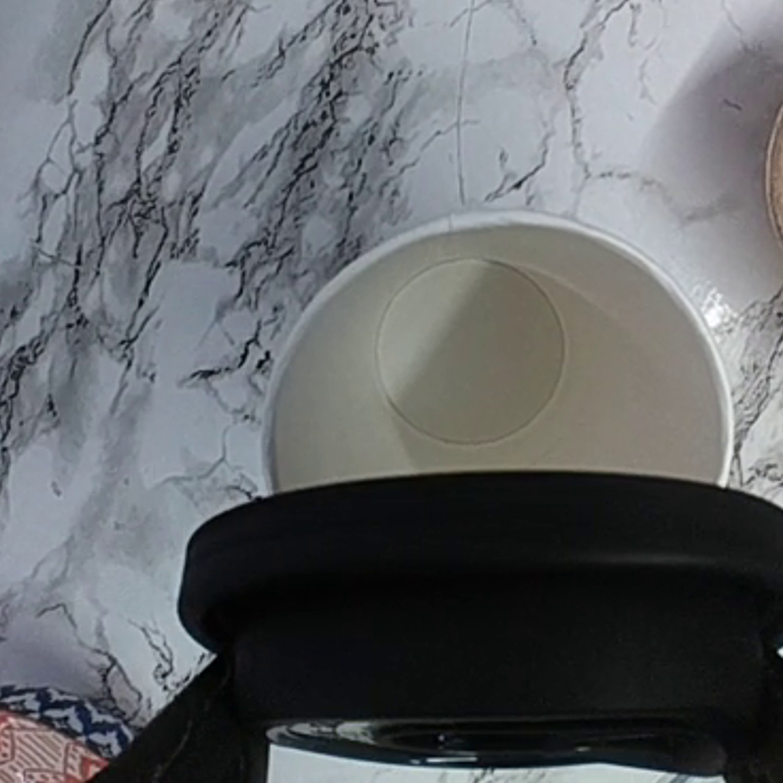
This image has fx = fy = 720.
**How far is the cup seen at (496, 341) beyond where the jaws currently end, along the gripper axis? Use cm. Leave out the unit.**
13.7

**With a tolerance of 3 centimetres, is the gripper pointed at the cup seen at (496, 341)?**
Yes.

